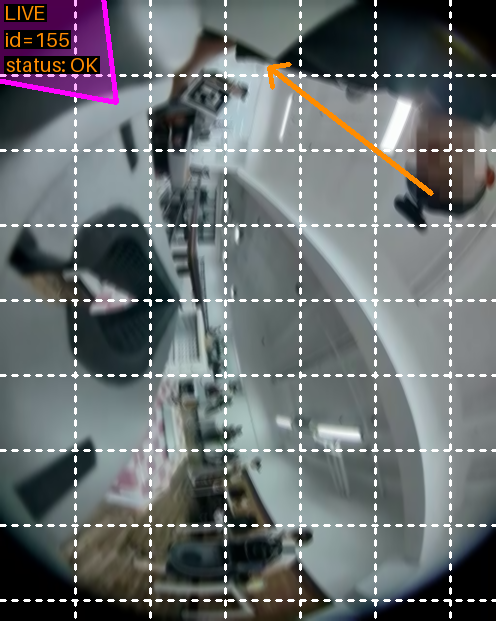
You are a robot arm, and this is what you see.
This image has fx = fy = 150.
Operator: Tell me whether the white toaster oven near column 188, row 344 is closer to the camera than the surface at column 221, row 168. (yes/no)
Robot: Yes
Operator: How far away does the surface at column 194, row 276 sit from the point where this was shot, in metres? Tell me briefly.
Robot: Its depth is about 1.2 m.
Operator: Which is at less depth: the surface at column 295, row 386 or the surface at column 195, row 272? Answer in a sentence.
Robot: The surface at column 195, row 272 is closer to the camera.
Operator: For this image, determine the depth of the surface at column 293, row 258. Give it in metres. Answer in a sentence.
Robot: The camera is 4.0 m from the surface at column 293, row 258.
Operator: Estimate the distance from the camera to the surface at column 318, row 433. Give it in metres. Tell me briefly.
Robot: Estimated at 2.3 m.
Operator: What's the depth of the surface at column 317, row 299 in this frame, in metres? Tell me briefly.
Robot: About 3.2 m from the camera.
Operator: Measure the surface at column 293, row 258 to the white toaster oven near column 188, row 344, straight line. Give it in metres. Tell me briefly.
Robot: I get 3.8 m.
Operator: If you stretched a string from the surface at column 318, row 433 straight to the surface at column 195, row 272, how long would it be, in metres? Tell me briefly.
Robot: Straight line: 3.8 m.
